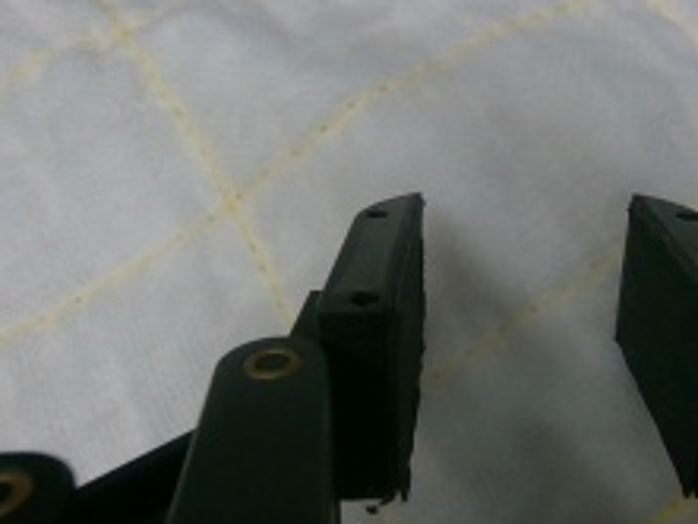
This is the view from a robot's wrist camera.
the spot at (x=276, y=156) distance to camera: 13.0 centimeters.
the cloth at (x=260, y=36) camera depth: 14.2 centimeters.
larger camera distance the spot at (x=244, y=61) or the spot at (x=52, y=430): The spot at (x=244, y=61).
